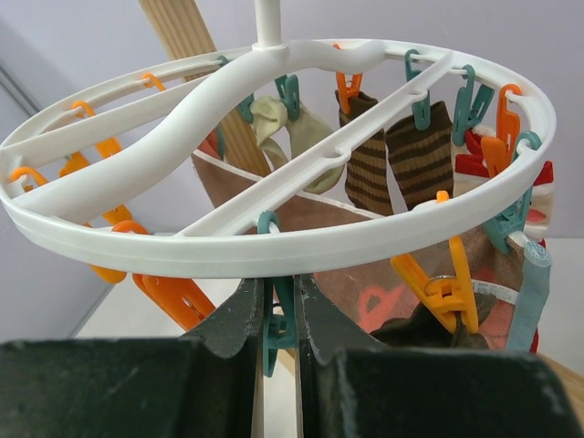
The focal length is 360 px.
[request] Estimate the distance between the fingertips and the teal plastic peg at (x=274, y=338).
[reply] 29 mm.
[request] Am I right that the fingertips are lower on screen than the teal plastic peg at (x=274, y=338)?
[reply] No.
